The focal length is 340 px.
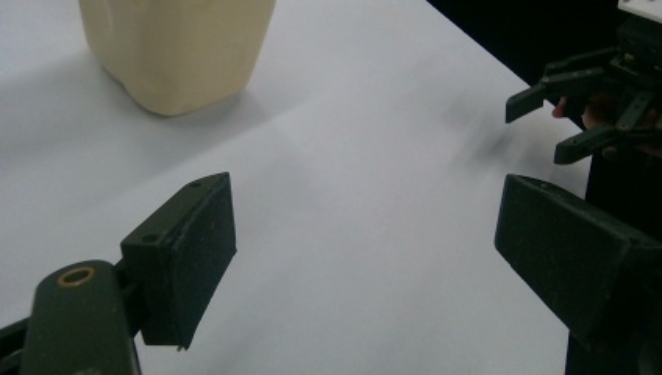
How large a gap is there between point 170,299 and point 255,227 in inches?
5.42

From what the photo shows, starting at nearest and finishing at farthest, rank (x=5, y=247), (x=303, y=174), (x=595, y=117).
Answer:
(x=5, y=247) < (x=303, y=174) < (x=595, y=117)

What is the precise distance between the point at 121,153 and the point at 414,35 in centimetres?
37.8

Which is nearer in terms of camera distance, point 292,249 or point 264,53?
point 292,249

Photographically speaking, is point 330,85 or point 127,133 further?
point 330,85

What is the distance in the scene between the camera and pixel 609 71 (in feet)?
0.963

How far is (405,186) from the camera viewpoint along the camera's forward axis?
10.92 inches

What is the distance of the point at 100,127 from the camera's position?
0.646 feet

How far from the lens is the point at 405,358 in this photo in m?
0.199

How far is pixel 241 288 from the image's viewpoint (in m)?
0.182

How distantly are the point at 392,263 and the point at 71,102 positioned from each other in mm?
222

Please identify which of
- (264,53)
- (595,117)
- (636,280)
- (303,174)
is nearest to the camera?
(636,280)

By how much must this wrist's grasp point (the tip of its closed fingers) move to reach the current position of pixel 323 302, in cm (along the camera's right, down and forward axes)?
(-1.4, 6.5, 8.5)

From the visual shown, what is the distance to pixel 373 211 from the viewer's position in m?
0.249

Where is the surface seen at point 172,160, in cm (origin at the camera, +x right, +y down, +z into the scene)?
(-9.6, -1.7, 20.5)

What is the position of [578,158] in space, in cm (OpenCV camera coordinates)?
(19.6, -2.3, 26.6)

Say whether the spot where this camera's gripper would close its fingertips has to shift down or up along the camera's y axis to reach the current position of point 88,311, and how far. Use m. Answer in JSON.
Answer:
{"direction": "down", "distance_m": 0.018}

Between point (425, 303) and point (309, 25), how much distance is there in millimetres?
286

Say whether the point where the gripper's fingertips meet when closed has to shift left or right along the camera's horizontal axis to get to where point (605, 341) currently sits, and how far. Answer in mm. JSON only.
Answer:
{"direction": "right", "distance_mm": 47}

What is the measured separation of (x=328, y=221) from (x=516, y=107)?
217 mm

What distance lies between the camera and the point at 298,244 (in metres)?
0.210

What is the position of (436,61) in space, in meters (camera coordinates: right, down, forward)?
(0.131, -0.157, 0.421)

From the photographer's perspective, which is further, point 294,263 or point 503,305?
point 503,305

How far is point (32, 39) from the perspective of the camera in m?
0.208

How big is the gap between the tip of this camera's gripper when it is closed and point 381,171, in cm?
16.8

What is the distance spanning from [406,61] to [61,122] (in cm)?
33.2

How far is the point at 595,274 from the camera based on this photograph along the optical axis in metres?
0.070
